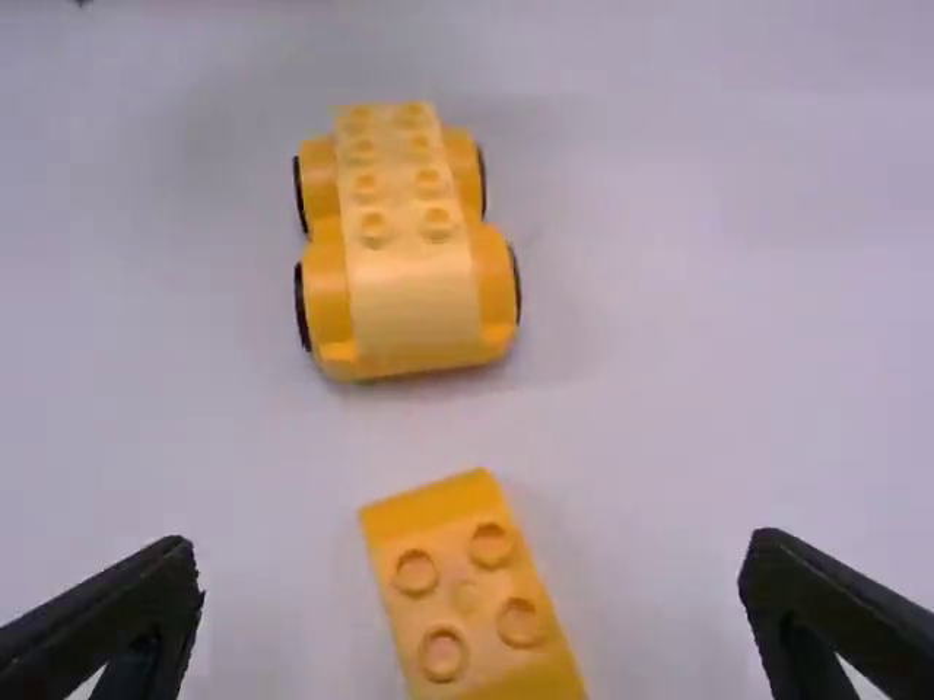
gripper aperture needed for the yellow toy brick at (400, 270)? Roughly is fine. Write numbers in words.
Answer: Fifty-one millimetres
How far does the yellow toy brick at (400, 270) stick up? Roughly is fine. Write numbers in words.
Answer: Forty-two millimetres
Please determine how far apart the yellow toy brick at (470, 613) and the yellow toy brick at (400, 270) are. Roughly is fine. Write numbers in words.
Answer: Eighty-one millimetres
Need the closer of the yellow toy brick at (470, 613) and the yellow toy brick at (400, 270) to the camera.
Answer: The yellow toy brick at (470, 613)
